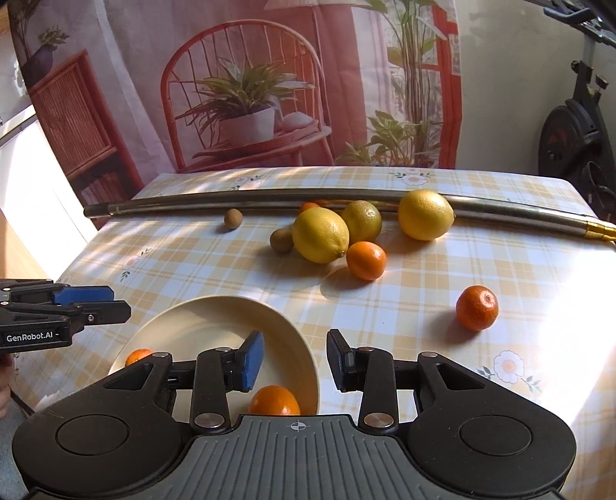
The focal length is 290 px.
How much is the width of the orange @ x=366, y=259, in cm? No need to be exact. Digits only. 4
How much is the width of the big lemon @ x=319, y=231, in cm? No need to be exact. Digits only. 6
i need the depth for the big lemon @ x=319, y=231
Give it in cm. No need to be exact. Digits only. 28
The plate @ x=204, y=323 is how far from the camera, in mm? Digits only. 267
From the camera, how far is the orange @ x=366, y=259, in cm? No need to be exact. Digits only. 26
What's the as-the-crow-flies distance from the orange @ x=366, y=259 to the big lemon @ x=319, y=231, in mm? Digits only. 52
